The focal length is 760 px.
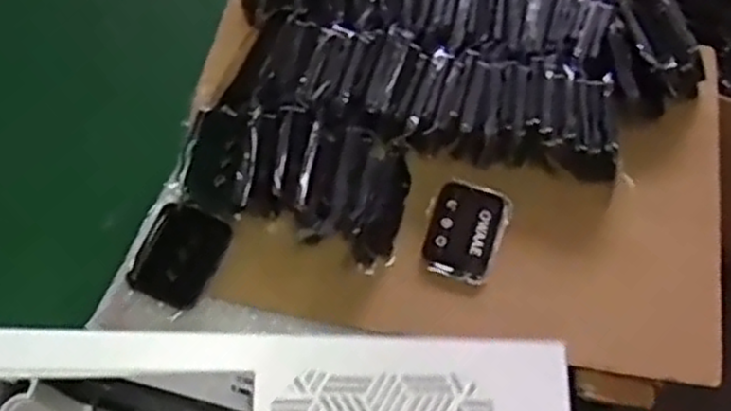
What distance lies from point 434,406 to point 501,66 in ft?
1.24

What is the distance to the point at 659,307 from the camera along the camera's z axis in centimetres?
69.7

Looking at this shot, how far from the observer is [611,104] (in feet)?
2.27

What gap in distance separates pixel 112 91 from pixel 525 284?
49.1cm

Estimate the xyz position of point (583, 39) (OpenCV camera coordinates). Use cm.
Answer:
(20.4, -15.5, 71.1)

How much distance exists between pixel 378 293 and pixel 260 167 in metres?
0.16

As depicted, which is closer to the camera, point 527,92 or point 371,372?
point 371,372

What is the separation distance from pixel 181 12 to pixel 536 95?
15.96 inches

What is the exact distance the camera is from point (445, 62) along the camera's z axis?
2.300 ft

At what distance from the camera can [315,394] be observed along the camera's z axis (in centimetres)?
41.3

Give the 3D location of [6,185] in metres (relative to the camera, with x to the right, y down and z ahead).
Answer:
(-0.379, -0.021, 0.802)

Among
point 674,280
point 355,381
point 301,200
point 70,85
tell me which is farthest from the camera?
point 70,85

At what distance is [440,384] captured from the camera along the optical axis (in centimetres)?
42.9

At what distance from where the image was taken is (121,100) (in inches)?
32.96

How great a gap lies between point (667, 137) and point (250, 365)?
1.585ft

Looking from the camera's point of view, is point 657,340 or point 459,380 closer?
point 459,380

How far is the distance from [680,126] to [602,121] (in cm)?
9.7

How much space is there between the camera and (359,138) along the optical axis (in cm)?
65.8

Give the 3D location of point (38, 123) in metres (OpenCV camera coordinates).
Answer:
(-0.356, -0.089, 0.826)

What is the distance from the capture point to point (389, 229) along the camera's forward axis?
67.5 cm

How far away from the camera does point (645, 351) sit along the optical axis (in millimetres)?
687

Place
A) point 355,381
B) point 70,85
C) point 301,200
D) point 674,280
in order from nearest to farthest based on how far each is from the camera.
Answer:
1. point 355,381
2. point 301,200
3. point 674,280
4. point 70,85

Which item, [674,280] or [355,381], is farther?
[674,280]
